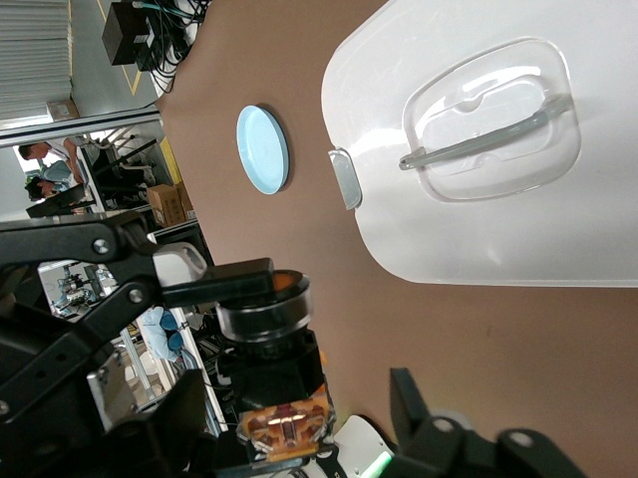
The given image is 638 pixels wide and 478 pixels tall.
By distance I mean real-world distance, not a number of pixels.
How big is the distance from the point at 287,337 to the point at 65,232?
9.2cm

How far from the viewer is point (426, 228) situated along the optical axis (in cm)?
34.2

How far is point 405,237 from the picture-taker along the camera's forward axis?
0.365 m

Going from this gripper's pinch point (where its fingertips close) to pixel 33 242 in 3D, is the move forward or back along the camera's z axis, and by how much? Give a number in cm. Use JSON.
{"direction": "back", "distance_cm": 1.9}

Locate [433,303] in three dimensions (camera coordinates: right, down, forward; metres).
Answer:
(0.168, 0.095, 0.581)

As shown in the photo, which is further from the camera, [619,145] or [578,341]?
[578,341]

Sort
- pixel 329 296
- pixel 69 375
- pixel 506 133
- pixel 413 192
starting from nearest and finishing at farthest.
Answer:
pixel 69 375 → pixel 506 133 → pixel 413 192 → pixel 329 296

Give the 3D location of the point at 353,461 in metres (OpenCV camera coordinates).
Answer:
(0.065, 0.451, 0.780)

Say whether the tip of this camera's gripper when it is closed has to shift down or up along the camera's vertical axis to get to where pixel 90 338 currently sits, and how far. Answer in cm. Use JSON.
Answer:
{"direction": "up", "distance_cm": 2.2}

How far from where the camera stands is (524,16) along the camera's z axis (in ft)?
0.747

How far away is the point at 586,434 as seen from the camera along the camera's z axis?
0.451 m

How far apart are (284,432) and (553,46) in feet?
0.829

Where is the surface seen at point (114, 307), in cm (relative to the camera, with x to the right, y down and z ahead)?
(-7.9, 2.5, 14.6)

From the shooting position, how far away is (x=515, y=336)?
484mm

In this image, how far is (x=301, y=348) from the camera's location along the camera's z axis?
0.161m

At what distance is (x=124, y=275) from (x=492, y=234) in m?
0.254

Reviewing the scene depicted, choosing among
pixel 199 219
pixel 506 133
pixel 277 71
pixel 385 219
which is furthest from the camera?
pixel 199 219

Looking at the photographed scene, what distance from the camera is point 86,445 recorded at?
0.363 ft

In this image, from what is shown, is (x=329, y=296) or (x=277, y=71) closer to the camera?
(x=277, y=71)

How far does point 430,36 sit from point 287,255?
0.674 m

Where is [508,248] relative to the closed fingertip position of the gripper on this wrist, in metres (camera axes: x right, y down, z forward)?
(0.151, -0.054, 0.124)

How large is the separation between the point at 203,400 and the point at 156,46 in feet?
3.746

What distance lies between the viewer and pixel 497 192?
10.97 inches

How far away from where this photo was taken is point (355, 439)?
2.711 feet

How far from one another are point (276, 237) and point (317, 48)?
0.448 m

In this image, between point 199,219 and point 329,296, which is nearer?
point 329,296

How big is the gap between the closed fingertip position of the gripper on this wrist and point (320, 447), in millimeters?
32
